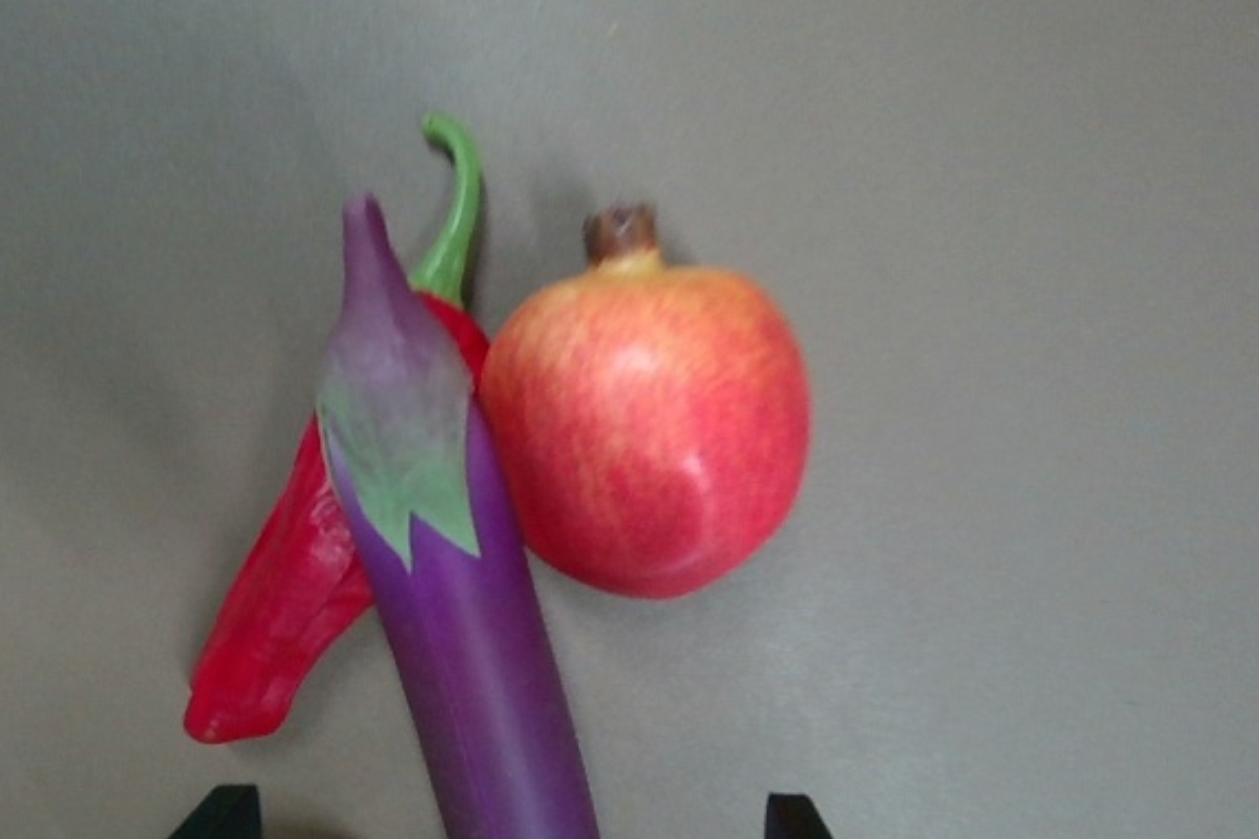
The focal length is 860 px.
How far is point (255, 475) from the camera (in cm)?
23.9
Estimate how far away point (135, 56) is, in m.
0.22
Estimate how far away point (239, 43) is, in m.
0.22
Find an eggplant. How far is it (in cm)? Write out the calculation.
Location: (482, 712)
Endpoints: (392, 647), (538, 602)
Apparent size = √((538 - 392)² + (647 - 602)²) = 153 px
Actual size ≈ 3.4 cm
Depth = focal length × actual size / apparent size = 860 × 3.4 / 153 = 19.1 cm
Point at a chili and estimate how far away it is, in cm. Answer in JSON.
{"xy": [288, 612], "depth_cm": 21.1}
